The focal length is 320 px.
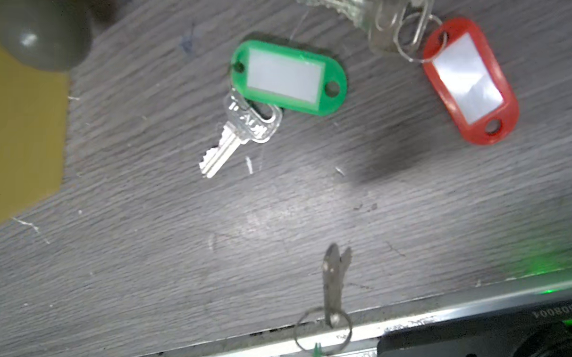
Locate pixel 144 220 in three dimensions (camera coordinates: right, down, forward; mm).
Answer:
(-78, 23, 189)

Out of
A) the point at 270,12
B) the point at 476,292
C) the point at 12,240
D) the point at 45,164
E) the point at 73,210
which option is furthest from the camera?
the point at 12,240

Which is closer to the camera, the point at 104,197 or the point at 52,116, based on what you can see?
the point at 52,116

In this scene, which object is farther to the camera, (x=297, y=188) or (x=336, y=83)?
(x=297, y=188)

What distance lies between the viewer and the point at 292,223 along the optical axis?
164 mm

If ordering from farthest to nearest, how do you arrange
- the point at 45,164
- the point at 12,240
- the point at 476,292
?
the point at 12,240, the point at 45,164, the point at 476,292

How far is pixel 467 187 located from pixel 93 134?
18.3 centimetres

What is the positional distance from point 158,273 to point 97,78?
0.350 ft

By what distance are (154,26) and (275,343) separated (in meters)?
0.175

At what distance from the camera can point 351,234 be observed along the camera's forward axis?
6.16 inches

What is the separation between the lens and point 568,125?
4.41 inches

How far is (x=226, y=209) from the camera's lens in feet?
0.563

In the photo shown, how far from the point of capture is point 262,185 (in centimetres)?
16.0

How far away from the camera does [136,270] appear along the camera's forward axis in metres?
0.208

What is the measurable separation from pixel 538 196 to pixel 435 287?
0.063 m

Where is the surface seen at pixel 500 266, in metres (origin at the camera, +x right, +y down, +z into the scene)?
(0.105, 0.040, 0.141)

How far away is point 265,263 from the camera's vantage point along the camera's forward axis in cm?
17.9

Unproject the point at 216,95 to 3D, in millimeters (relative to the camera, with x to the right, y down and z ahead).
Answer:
(-30, -34, 149)

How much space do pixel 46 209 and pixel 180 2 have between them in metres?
0.146

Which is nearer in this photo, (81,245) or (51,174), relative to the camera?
(51,174)

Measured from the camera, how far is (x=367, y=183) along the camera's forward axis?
0.144m

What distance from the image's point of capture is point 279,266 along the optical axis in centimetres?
17.7

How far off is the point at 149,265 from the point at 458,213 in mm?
178
